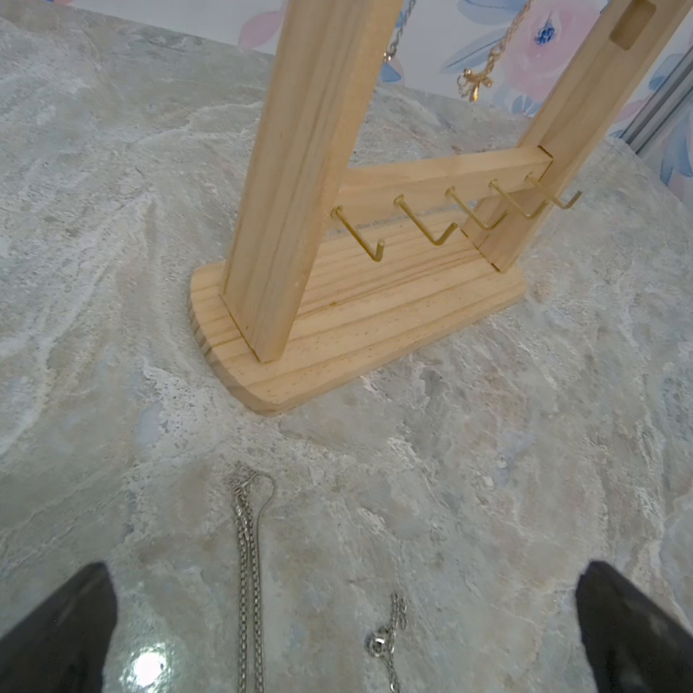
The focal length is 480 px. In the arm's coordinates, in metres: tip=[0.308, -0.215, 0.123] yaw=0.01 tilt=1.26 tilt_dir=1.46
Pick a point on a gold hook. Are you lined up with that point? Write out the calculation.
Gold hook: pixel (400, 203)
Spot straight below the gripper: (239, 680)
Gap right in the image ≈ 0.037 m
Gap up in the image ≈ 0.172 m
Image right, in the arm's axes = (cos(yaw), sin(yaw)) = (cos(0.01), sin(0.01)) = (1.000, 0.010)
Image up, in the arm's axes = (-sin(yaw), cos(yaw)) = (-0.010, 1.000)
Move = gap right × image right + gap up × image up = 0.037 × (1.000, 0.010) + 0.172 × (-0.010, 1.000) = (0.035, 0.172) m
New position = tip + move = (0.308, -0.215) + (0.035, 0.172) = (0.343, -0.043) m
Length of the move = √(0.035² + 0.172²) = 0.176 m
Lined up (within 0.02 m)? 0.176 ≥ 0.02, so no
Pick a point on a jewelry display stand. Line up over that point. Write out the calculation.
Jewelry display stand: pixel (395, 287)
Spot straight below the gripper: (239, 680)
Gap right in the image ≈ 0.067 m
Gap up in the image ≈ 0.193 m
Image right, in the arm's axes = (cos(yaw), sin(yaw)) = (cos(0.01), sin(0.01)) = (1.000, 0.010)
Image up, in the arm's axes = (-sin(yaw), cos(yaw)) = (-0.010, 1.000)
Move = gap right × image right + gap up × image up = 0.067 × (1.000, 0.010) + 0.193 × (-0.010, 1.000) = (0.065, 0.194) m
New position = tip + move = (0.308, -0.215) + (0.065, 0.194) = (0.373, -0.021) m
Length of the move = √(0.065² + 0.194²) = 0.205 m
Lined up before moving (within 0.02 m)? 0.205 ≥ 0.02, so no
